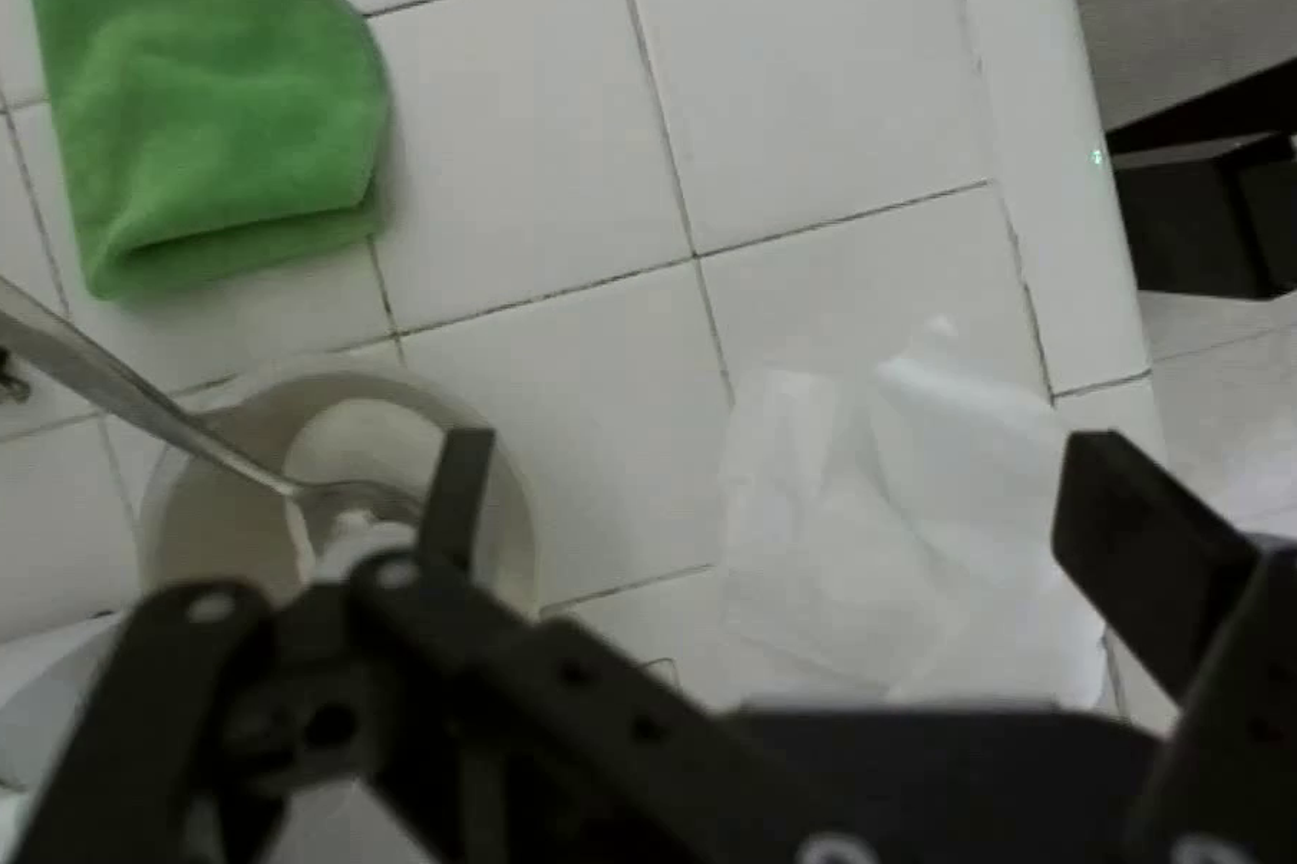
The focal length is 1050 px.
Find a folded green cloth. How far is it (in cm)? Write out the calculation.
Position in the image: (214, 104)
Opposite edges: (52, 118), (383, 63)
Apparent size = √((383 − 52)² + (118 − 63)²) = 336 px
True size ≈ 11.2 cm
Distance from the camera = focal length × true size / apparent size = 1050 × 11.2 / 336 = 35.0 cm
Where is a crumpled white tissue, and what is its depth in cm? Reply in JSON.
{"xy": [881, 520], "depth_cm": 34.3}
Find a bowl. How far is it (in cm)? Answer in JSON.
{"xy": [185, 534], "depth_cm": 33.8}
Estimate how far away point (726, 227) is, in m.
0.377
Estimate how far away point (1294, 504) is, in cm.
136.9
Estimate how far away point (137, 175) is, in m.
0.348
